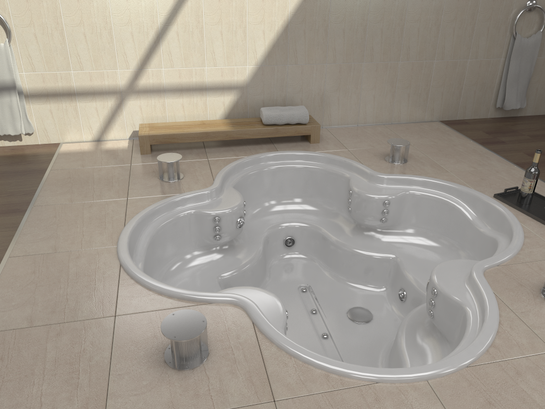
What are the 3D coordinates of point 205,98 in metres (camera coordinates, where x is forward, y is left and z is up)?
(3.49, 0.50, 0.78)

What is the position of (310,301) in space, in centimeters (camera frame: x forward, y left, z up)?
(288, -23, -59)

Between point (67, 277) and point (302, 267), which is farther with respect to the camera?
point (302, 267)

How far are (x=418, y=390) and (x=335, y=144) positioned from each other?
2226 mm

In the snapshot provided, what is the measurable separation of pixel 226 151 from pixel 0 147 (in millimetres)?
1591

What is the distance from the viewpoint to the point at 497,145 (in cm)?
351

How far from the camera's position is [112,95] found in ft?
10.9

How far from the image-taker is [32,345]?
5.36 feet

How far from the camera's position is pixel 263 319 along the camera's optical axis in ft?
5.71

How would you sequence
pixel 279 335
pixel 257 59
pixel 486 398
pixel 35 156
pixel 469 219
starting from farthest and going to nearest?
1. pixel 257 59
2. pixel 35 156
3. pixel 469 219
4. pixel 279 335
5. pixel 486 398

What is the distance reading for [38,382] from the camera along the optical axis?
1492mm

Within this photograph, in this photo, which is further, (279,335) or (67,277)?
(67,277)

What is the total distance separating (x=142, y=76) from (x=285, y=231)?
1.48 m

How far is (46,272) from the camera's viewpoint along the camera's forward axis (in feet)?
6.60

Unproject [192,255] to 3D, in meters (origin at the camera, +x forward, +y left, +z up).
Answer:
(2.73, 0.46, -0.30)

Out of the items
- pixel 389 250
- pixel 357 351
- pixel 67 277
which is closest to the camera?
pixel 67 277

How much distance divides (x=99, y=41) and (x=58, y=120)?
631 mm

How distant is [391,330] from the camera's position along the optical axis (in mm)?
2649

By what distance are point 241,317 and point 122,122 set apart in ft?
7.16

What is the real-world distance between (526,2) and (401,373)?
3.43 metres

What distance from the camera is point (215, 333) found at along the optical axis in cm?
170

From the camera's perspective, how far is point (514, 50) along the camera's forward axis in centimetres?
380

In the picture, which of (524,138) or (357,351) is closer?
(357,351)
